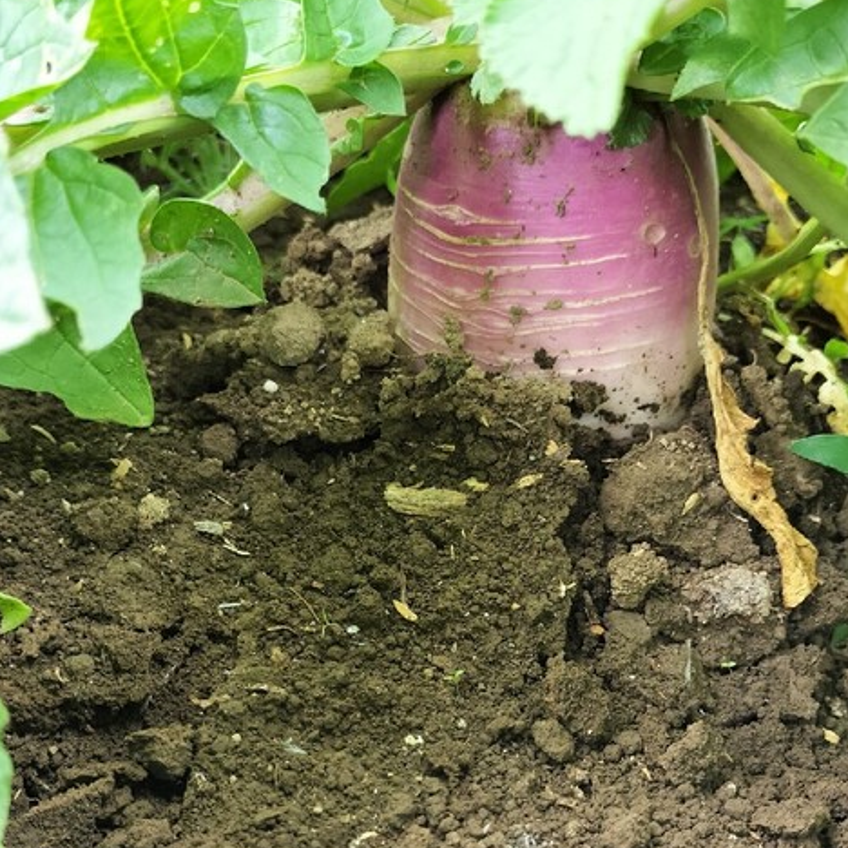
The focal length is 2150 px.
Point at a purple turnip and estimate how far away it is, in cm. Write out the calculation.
Pixel: (557, 249)
Endpoints: (401, 173), (694, 318)
Size in the image = √((694 - 401)² + (318 - 173)²) = 327 px
Real size ≈ 9.5 cm
Distance from the camera = focal length × real size / size in the image = 2150 × 9.5 / 327 = 62.5 cm
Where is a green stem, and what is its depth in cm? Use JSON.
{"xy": [839, 211], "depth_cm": 60.9}
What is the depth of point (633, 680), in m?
0.58
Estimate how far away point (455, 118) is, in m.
0.62
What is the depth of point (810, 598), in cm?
60.5
